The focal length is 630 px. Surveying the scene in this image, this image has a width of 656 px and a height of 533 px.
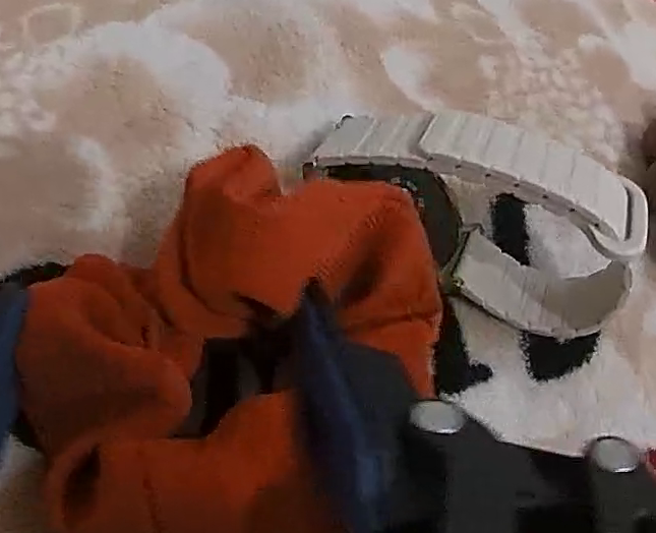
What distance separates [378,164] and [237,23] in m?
0.07

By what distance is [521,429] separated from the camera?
139mm

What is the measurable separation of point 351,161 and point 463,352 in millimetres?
52

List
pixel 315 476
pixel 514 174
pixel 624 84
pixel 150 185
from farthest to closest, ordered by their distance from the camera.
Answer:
pixel 624 84
pixel 150 185
pixel 514 174
pixel 315 476

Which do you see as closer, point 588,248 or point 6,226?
point 6,226

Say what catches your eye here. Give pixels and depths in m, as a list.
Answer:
- orange scrunchie (220, 361): 0.125 m
- white-strap watch (494, 229): 0.169 m

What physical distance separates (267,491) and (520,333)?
83 millimetres

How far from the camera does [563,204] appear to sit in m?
0.13

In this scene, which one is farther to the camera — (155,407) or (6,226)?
(6,226)

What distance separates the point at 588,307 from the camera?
0.14 metres

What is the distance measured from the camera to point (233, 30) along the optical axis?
181 mm

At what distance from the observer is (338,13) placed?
7.58 inches

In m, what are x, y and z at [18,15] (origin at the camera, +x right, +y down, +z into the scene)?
(-0.095, -0.077, 0.167)

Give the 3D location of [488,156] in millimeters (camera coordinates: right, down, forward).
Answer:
(35, -22, 132)

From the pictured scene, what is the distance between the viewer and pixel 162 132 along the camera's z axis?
0.520 feet

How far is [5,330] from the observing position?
9.3 cm

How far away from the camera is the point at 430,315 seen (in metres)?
0.12

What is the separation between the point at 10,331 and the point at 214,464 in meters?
0.04
